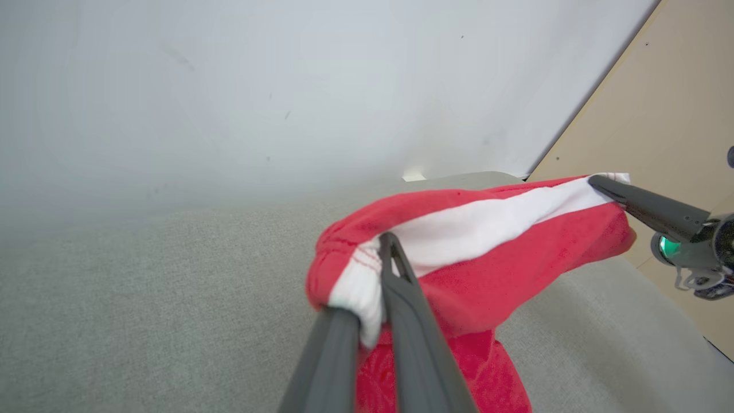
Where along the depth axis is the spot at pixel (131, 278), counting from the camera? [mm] 218
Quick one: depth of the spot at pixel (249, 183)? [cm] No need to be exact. 56
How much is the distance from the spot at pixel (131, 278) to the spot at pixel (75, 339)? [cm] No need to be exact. 5
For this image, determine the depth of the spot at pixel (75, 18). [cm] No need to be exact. 29
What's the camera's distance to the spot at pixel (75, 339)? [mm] 174
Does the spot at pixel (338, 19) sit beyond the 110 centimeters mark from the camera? No
